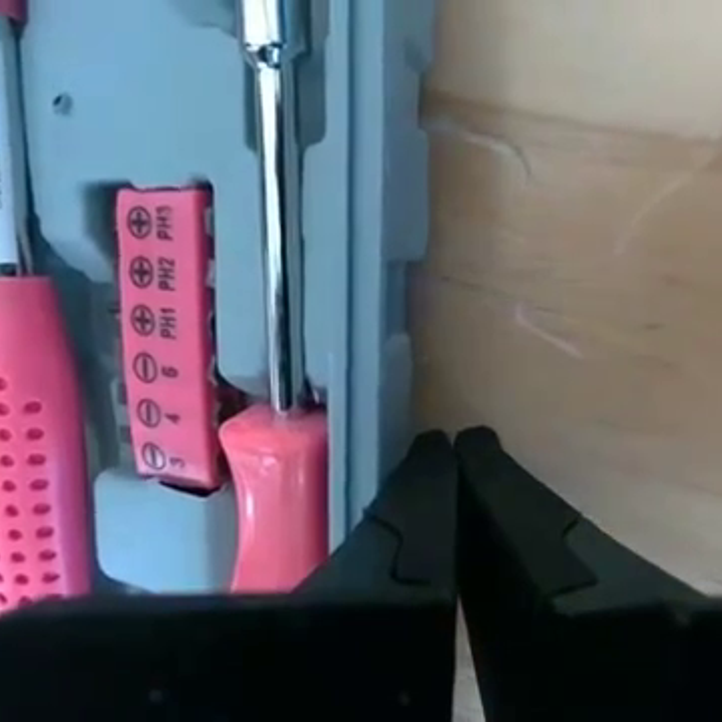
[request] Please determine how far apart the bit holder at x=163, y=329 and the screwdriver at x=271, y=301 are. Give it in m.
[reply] 0.020 m
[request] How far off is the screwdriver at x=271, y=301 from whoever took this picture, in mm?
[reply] 95 mm
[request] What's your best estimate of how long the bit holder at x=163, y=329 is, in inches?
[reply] 1.9 in
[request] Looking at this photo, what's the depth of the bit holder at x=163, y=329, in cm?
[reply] 10.1 cm
